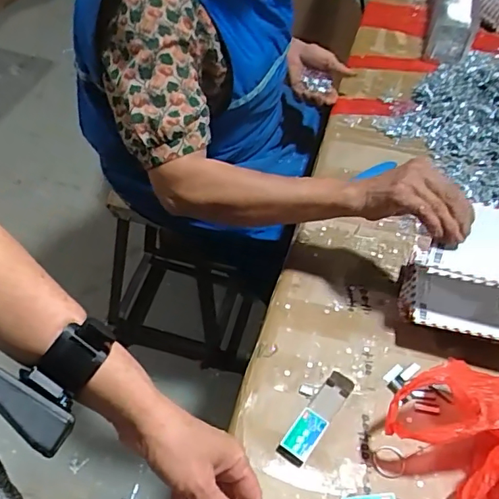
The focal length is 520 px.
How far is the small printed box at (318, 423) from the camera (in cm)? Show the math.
Endpoints: (344, 375), (287, 460)
True size ≈ 10.5 cm
Size in the image = √((344 − 287)² + (460 − 375)²) = 102 px
Distance = focal length × true size / size in the image = 520 × 10.5 / 102 = 53.5 cm
